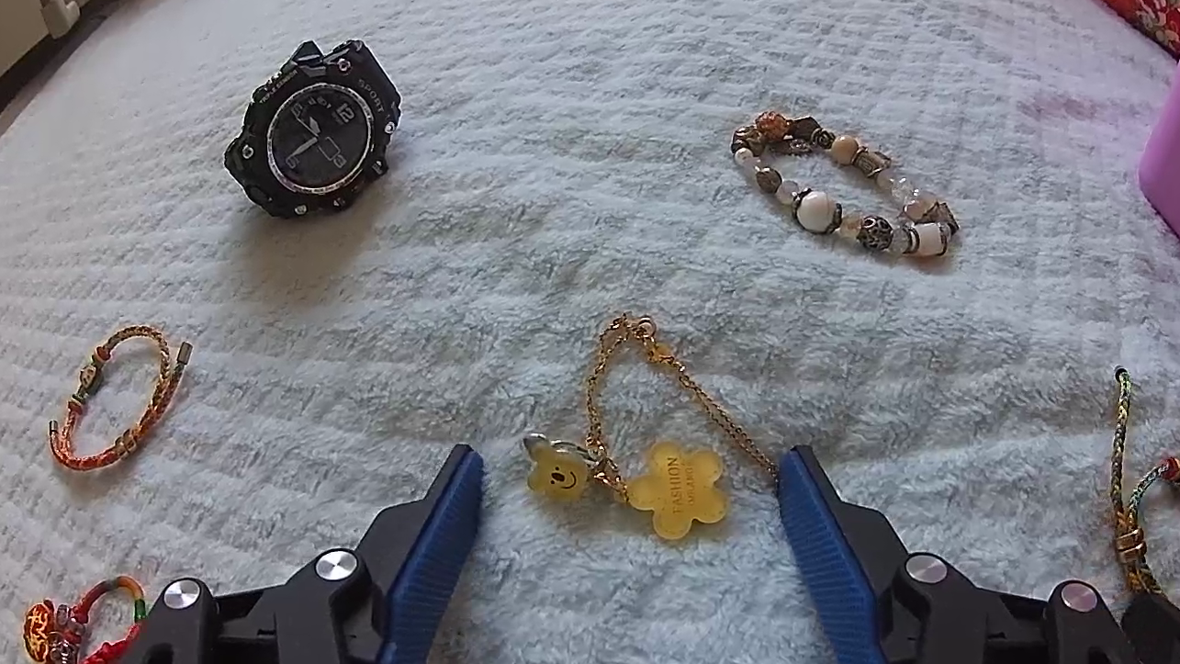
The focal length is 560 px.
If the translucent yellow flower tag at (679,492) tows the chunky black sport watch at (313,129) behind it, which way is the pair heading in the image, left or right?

Right

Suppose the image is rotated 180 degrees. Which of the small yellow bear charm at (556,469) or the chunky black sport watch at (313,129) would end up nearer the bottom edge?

The chunky black sport watch

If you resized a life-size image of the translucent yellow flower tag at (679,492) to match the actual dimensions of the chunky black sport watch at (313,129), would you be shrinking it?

No

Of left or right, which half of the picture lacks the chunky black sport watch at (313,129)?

Right

